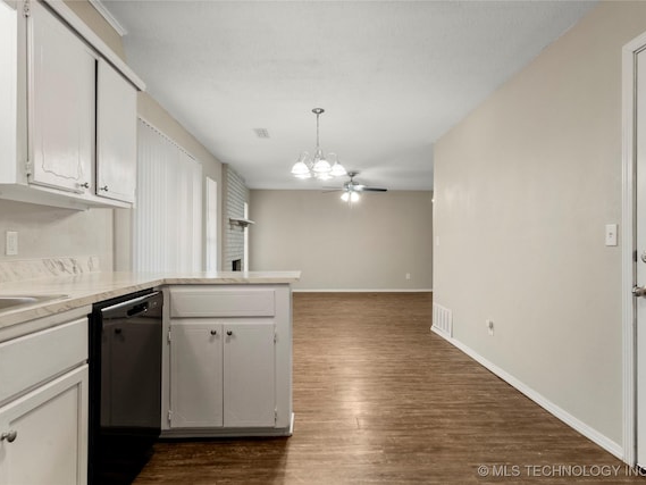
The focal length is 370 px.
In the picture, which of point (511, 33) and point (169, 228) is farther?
point (169, 228)

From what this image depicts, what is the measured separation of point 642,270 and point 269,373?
6.55ft

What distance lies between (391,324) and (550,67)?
12.4 ft

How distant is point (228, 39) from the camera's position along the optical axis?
2528mm

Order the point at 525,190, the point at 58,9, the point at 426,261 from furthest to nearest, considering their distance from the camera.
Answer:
the point at 426,261 → the point at 525,190 → the point at 58,9

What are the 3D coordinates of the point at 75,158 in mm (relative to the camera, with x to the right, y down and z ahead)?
(-1192, -404, 1792)

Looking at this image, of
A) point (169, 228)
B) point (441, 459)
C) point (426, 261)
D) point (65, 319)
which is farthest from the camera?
point (426, 261)

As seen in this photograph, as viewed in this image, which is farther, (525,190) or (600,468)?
(525,190)

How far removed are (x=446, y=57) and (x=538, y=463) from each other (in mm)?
2654

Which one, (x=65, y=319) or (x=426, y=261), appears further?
(x=426, y=261)

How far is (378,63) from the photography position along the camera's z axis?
9.33ft

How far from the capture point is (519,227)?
2.95 metres

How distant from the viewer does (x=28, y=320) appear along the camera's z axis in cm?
113

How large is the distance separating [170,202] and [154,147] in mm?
653

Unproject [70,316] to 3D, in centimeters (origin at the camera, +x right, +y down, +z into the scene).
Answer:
(-90, 26, 132)

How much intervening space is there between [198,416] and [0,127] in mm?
1661

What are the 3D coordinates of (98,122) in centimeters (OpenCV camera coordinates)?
(-118, -63, 196)

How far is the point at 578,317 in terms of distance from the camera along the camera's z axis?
2292mm

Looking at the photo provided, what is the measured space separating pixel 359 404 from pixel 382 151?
393 cm

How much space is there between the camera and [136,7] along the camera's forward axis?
2.21 m

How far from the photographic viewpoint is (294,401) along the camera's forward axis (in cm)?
269

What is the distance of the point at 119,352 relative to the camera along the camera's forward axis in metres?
1.60

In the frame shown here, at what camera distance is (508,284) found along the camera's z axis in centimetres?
311
